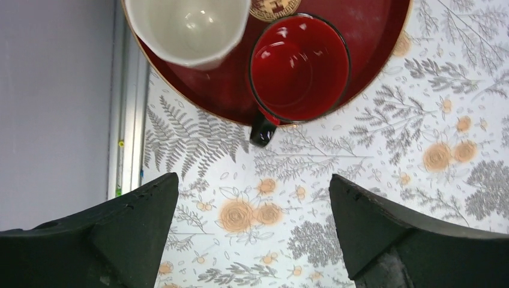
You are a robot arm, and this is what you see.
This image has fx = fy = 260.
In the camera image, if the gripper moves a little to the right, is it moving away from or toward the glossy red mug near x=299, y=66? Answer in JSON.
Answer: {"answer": "toward"}
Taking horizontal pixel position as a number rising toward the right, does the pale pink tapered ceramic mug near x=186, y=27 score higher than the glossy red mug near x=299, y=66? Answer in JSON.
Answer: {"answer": "no"}
